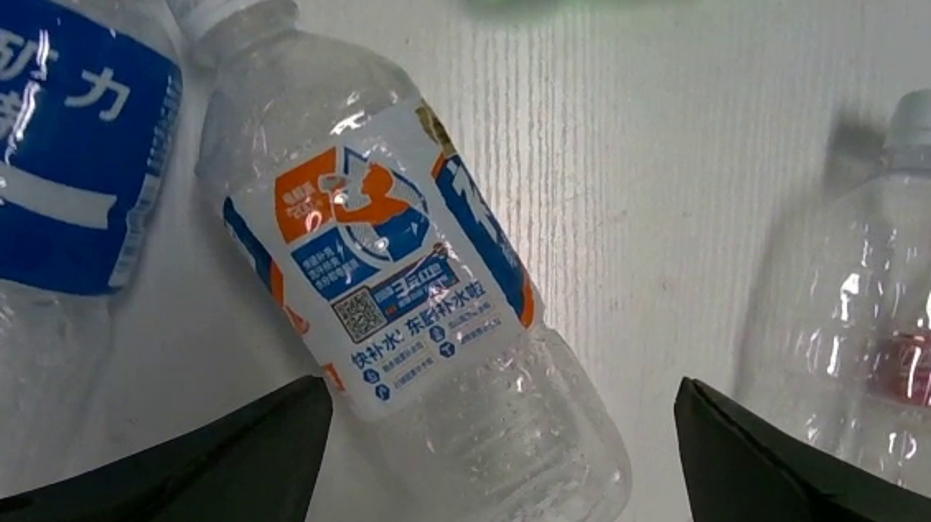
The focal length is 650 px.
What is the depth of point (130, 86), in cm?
16.5
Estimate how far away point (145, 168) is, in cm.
17.7
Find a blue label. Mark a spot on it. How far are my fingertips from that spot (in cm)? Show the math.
Where the fingertips would meet: pixel (500, 394), depth ≈ 14.9 cm
Blue label: pixel (89, 97), depth ≈ 15.7 cm
Ahead = object depth - fingertip depth = 15.7 - 14.9 = 0.8 cm
Right of the fingertips ≈ -10.2 cm
Down from the fingertips ≈ -7.2 cm
Distance = sqrt(ahead^2 + right^2 + down^2) = sqrt(0.8^2 + (-10.2)^2 + (-7.2)^2) = 12.5 cm
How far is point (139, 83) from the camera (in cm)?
16.7
